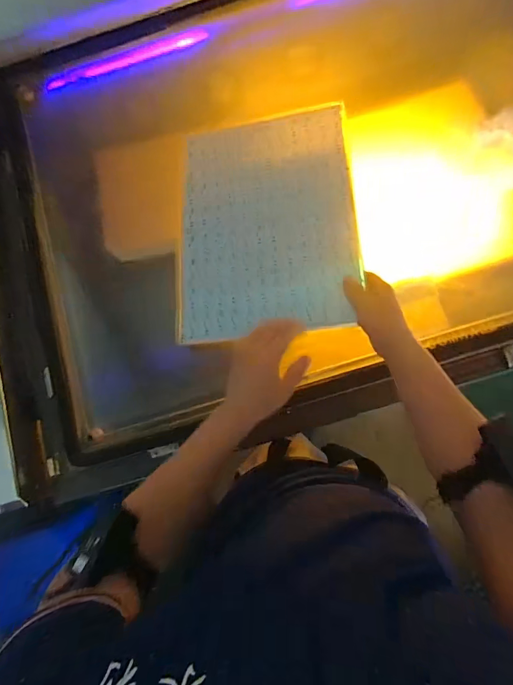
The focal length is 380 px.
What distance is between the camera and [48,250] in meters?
0.692

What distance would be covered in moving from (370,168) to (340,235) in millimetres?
484

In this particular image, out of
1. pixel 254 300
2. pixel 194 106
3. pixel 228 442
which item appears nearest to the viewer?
pixel 228 442

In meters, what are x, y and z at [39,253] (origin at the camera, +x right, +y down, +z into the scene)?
(-0.397, -0.163, 0.687)

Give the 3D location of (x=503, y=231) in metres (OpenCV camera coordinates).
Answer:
(0.559, -0.251, 0.852)

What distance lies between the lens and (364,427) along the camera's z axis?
2.163 feet

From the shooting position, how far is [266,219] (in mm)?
626

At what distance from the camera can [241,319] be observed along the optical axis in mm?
592

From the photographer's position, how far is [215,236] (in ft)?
2.121

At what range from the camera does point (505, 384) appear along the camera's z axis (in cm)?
175.6

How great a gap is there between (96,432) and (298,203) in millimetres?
508

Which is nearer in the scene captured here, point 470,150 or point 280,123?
point 280,123

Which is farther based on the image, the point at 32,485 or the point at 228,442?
the point at 32,485

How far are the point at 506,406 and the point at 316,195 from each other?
167.9cm

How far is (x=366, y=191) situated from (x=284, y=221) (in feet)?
1.581

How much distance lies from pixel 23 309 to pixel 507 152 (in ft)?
3.319

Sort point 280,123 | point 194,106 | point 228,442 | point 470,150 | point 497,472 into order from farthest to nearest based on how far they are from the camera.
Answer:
1. point 194,106
2. point 470,150
3. point 280,123
4. point 228,442
5. point 497,472

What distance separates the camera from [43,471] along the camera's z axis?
61.1 cm

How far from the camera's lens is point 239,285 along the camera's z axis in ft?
1.997

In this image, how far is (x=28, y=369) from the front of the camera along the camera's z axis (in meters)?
0.635

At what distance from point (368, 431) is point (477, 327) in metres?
0.244

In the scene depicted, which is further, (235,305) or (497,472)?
(235,305)

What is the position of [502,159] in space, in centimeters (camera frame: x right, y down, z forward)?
(52.7, -39.1, 80.7)
